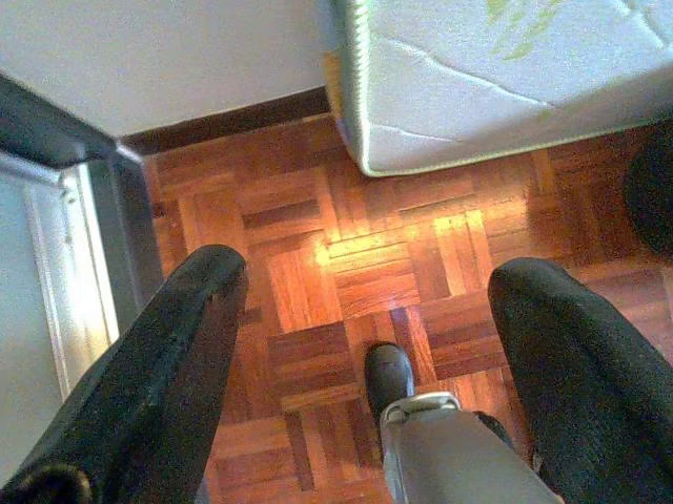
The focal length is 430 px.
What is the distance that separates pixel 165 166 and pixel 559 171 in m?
0.64

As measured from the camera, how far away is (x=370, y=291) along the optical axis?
2.236 ft

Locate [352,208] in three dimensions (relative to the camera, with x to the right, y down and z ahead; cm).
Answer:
(2.0, -6.9, 68.7)

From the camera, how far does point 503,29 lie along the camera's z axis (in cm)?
27.9

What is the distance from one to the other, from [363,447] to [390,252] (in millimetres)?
308

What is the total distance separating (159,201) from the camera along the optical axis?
706 millimetres

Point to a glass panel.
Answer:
[23, 326]

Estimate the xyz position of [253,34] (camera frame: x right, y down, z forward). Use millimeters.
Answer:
(-92, -231, 454)

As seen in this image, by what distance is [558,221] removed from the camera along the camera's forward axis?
0.68 metres

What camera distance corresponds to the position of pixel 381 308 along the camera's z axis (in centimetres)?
68.0

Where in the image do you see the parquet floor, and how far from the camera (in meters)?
[347, 264], 0.685 meters

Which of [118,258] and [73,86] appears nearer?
[73,86]

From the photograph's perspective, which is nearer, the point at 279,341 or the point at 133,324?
the point at 133,324

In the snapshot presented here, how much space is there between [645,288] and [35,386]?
86.2cm

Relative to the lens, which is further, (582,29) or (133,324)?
(582,29)

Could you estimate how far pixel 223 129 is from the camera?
0.68 metres

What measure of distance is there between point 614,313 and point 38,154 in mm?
679

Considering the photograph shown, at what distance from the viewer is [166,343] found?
65mm

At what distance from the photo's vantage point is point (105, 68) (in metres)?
0.46
